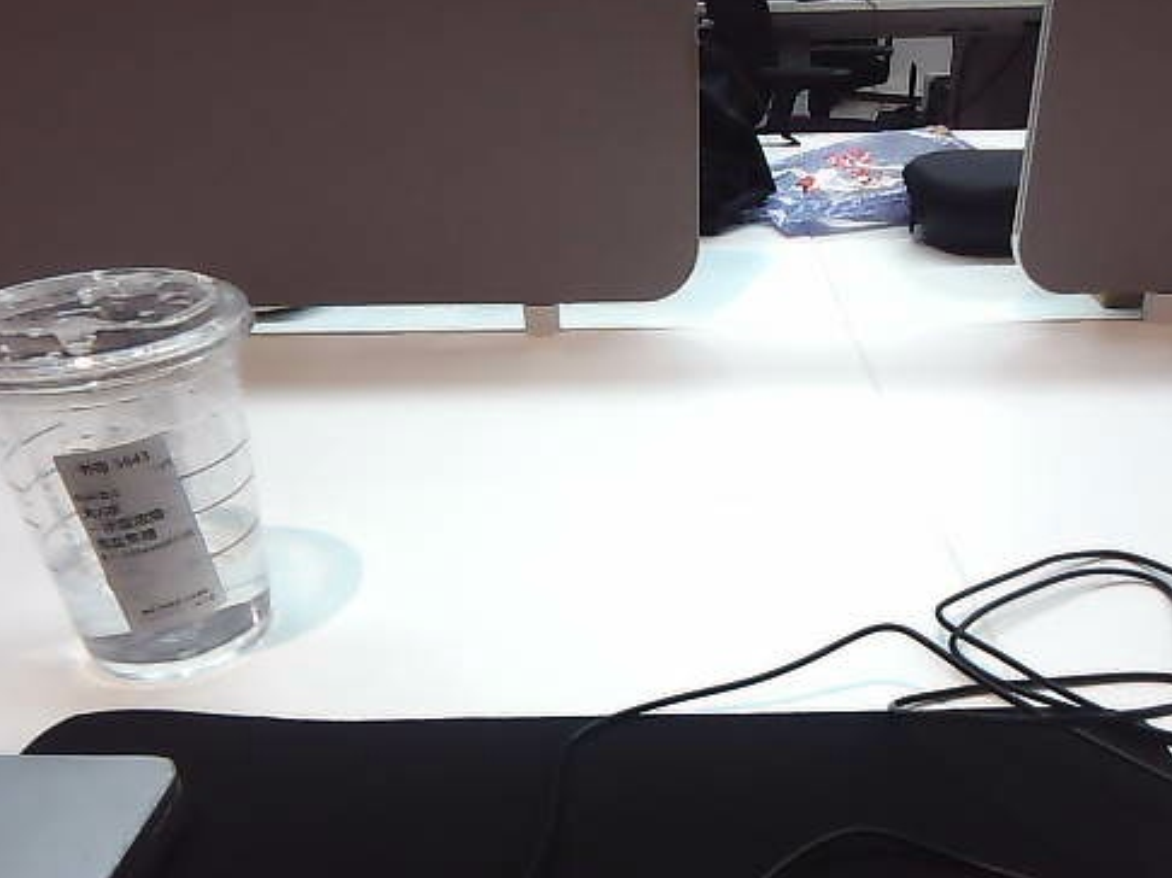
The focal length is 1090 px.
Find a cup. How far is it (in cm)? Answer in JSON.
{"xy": [100, 377], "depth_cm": 33.0}
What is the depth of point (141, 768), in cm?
31.1
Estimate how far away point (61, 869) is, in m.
0.278
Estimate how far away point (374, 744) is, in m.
0.348
